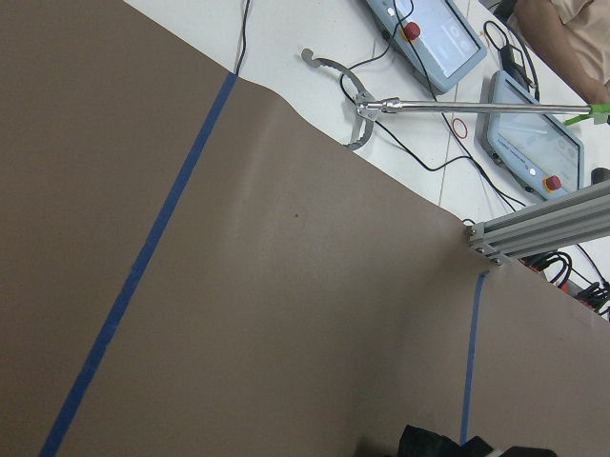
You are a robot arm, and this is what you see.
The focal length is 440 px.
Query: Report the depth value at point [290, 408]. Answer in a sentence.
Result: In camera coordinates, point [290, 408] has a depth of 16.0 in.
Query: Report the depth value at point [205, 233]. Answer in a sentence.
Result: In camera coordinates, point [205, 233] has a depth of 16.1 in.
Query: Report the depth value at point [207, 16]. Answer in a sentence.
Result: In camera coordinates, point [207, 16] has a depth of 24.0 in.
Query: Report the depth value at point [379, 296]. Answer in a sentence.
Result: In camera coordinates, point [379, 296] has a depth of 19.5 in.
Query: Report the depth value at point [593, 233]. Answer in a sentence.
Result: In camera coordinates, point [593, 233] has a depth of 19.5 in.
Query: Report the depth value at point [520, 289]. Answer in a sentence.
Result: In camera coordinates, point [520, 289] has a depth of 24.8 in.
